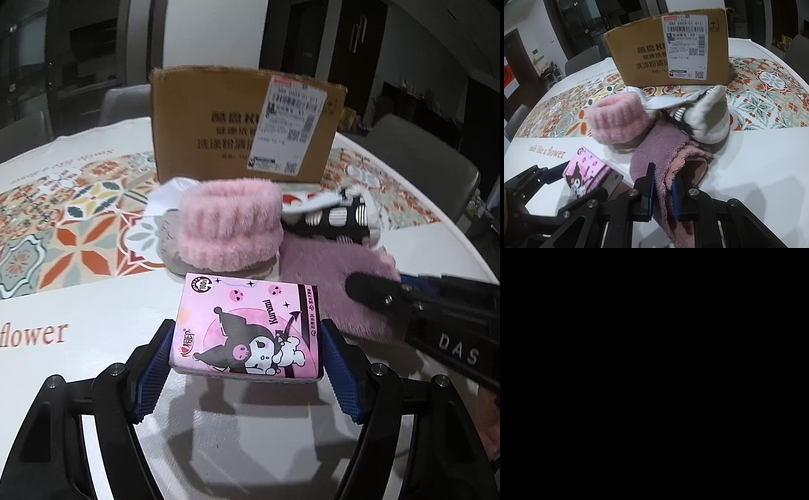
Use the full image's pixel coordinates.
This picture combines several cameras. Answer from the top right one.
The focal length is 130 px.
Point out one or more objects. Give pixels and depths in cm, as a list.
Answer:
- bunched mauve fleece cloth (660, 151): 12.9 cm

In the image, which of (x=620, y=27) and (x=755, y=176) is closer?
(x=755, y=176)

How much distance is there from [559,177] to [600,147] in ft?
0.296

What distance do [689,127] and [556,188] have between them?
244mm

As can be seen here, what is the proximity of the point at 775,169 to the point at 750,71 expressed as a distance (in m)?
0.249

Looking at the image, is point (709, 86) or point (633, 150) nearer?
point (633, 150)

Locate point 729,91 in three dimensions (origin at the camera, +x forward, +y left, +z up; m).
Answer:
(0.219, -0.136, 0.062)

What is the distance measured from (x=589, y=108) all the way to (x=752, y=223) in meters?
0.192

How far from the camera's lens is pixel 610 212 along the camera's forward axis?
6.4 centimetres

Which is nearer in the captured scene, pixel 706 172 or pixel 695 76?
pixel 706 172

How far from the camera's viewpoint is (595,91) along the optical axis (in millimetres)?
383

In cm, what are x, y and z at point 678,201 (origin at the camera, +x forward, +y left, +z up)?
(7.1, -1.3, -4.6)

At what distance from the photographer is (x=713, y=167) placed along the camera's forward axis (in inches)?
5.44

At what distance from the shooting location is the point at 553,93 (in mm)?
646

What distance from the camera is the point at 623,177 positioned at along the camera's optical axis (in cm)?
13.4

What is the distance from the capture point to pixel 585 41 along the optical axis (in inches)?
56.15

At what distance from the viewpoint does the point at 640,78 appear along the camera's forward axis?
0.280m

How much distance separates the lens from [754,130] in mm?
152
